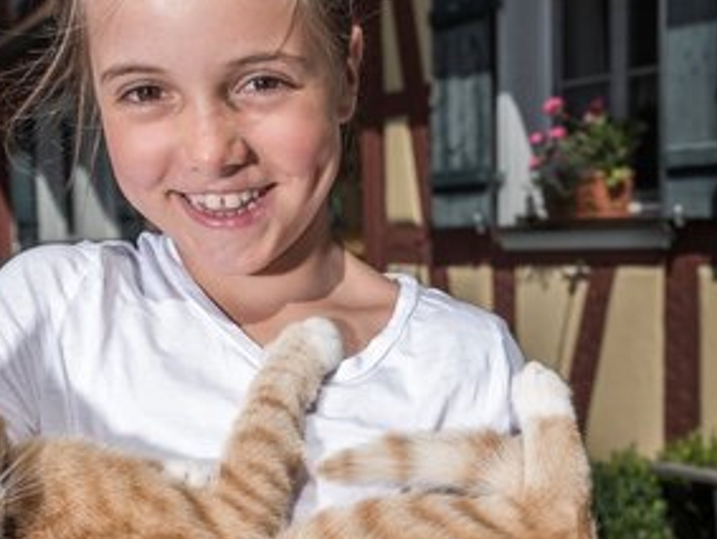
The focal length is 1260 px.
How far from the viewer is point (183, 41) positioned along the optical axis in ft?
4.31

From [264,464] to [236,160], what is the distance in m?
0.31

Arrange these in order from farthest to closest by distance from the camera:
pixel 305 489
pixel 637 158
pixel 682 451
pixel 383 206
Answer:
pixel 383 206 → pixel 637 158 → pixel 682 451 → pixel 305 489

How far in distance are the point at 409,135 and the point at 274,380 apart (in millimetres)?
8733

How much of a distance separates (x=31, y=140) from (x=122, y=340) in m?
0.73

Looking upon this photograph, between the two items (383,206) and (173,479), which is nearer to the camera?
(173,479)

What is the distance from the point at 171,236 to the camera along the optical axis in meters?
1.48

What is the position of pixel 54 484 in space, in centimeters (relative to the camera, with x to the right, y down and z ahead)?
(-32, 23, 135)

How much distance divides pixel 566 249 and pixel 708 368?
1452mm

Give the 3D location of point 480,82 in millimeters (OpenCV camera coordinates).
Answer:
(840, -1278, 8763)

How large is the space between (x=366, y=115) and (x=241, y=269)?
915cm

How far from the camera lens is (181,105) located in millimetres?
1327

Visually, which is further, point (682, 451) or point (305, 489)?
point (682, 451)

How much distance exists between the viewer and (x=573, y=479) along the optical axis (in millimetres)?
1347

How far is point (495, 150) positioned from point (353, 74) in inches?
286

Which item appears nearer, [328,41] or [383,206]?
[328,41]

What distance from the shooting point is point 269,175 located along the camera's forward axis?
1.35 metres

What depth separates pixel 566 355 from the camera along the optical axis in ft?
27.4

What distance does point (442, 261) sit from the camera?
9.71 m

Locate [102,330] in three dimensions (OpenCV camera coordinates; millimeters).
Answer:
(-279, 68, 1423)

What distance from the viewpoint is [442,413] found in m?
1.43

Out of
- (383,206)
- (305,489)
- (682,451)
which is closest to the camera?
(305,489)

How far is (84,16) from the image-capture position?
4.71 ft
